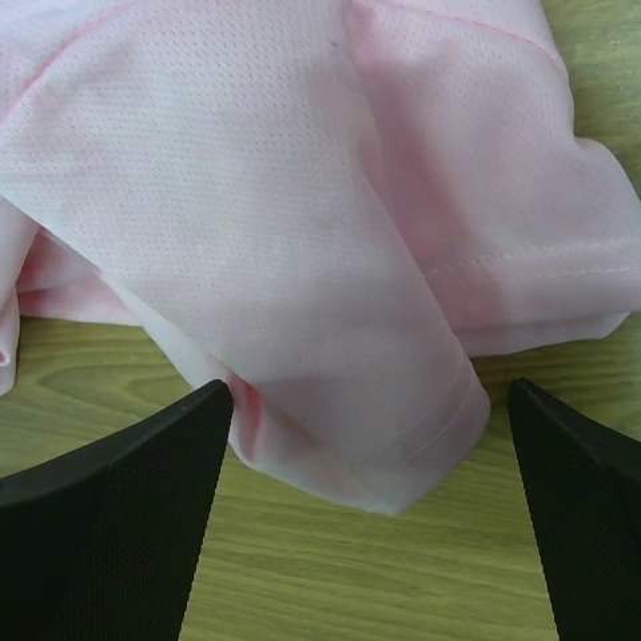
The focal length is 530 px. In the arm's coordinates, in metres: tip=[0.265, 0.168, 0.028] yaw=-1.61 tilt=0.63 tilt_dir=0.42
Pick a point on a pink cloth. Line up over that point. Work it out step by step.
Pink cloth: pixel (338, 199)
Spot straight below the gripper: (366, 392)
Gap right in the image: about 0.005 m (as if seen from straight overhead; perspective puts the point's pixel left of the landing spot)
Gap up in the image: about 0.055 m
Image right, in the arm's axes = (cos(yaw), sin(yaw)) = (cos(-1.61), sin(-1.61)) = (-0.039, -0.999)
Image up, in the arm's axes = (-sin(yaw), cos(yaw)) = (0.999, -0.039)
Move = gap right * image right + gap up * image up = 0.005 * (-0.039, -0.999) + 0.055 * (0.999, -0.039) = (0.055, -0.007) m
Target = tip + move = (0.265, 0.168) + (0.055, -0.007) = (0.320, 0.161) m
Distance to move = sqrt(0.055^2 + (-0.007)^2) = 0.055 m
Lined up before the move (within 0.02 m)? 0.055 >= 0.02, so no
